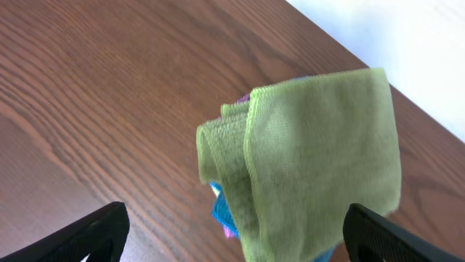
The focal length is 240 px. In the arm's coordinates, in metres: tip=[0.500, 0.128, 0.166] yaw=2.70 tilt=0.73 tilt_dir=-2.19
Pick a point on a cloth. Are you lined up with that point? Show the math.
Cloth: pixel (302, 131)
Where the gripper would land if lowered straight down: (208, 201)
Gap right in the image ≈ 0.054 m
Gap up in the image ≈ 0.049 m
Image right, in the arm's axes = (cos(yaw), sin(yaw)) = (cos(2.70), sin(2.70)) = (-0.904, 0.427)
Image up, in the arm's axes = (-sin(yaw), cos(yaw)) = (-0.427, -0.904)
Move = gap right · image right + gap up · image up = 0.054 · (-0.904, 0.427) + 0.049 · (-0.427, -0.904) = (-0.070, -0.021) m
Goal = tip + move = (0.500, 0.128) + (-0.070, -0.021) = (0.430, 0.107) m
Distance to move = √((-0.070)² + (-0.021)²) = 0.073 m
Lined up (within 0.02 m)? 0.073 ≥ 0.02, so no
